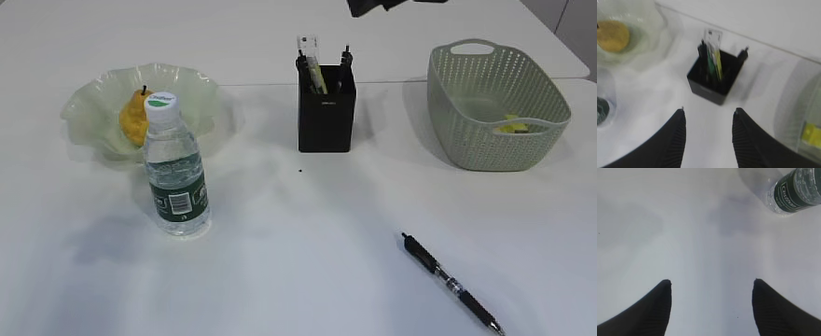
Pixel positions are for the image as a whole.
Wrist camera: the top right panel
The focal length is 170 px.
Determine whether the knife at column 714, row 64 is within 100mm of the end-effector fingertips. No.
